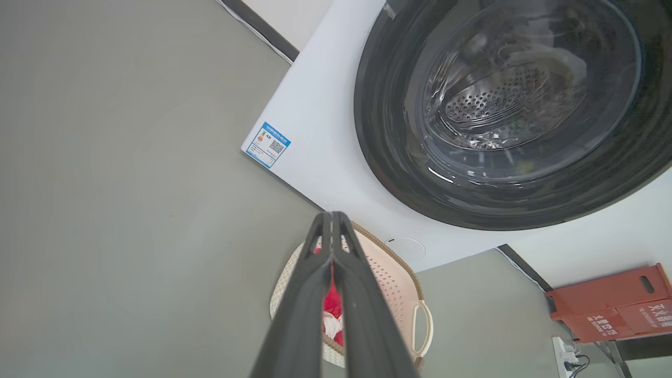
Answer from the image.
Along the viewing direction, how far away is the wall socket located at (564,357)? -> 127.1 cm.
Could you estimate how far the basket located at (394,279) is from the camera? -> 58.9 cm.
distance from camera to the surface at (499,98)? -> 45.3 cm.
Give me the direct distance from the wall socket located at (564,357) to the basket located at (394,279). -> 142.6 cm.
Distance of the red box located at (614,304) from camera < 90 cm? (Y/N) -> N.
Measure the surface at (499,98) to the red box located at (614,304), straight line. -> 166.4 cm.
Compute the norm of the vector from the surface at (270,159) to the surface at (506,31). -> 54.6 cm.
